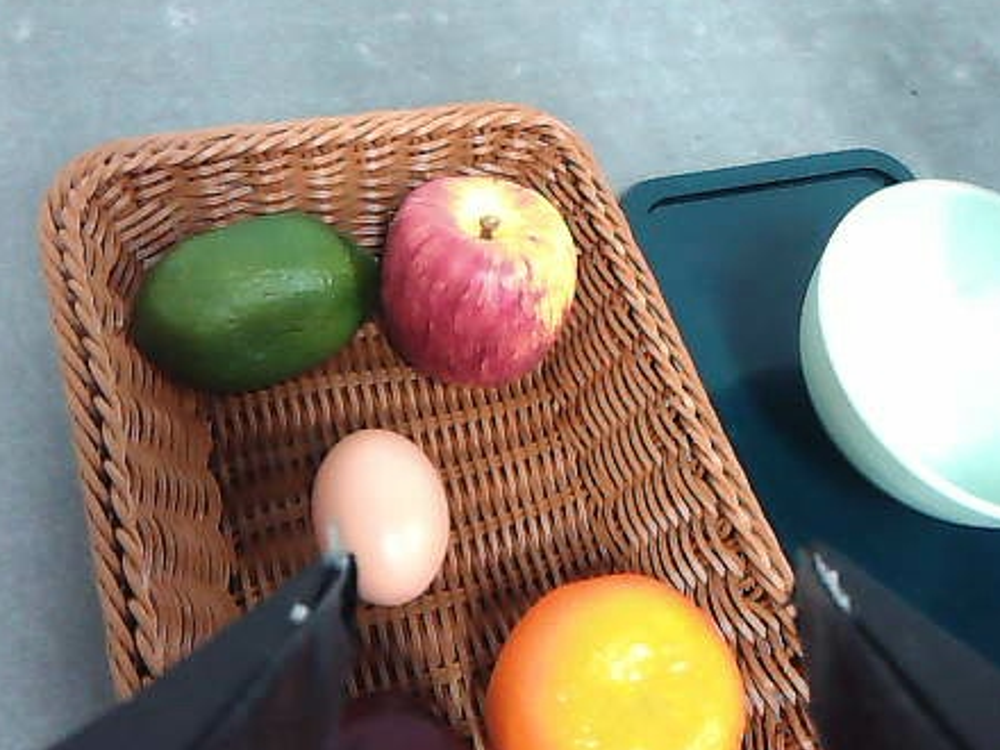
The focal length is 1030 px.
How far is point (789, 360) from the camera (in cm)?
45.7
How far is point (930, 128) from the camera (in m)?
0.563
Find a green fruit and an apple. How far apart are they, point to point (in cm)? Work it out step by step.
Green fruit: pixel (262, 298), depth ≈ 34.5 cm
Apple: pixel (478, 276), depth ≈ 34.7 cm
Offset in the image plane ≈ 7.2 cm
Depth offset = 34.7 − 34.5 = 0.2 cm
Total distance = √(offset in the image plane² + depth offset²) = √(7.2² + 0.2²) = 7.2 cm
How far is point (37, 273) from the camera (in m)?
0.399
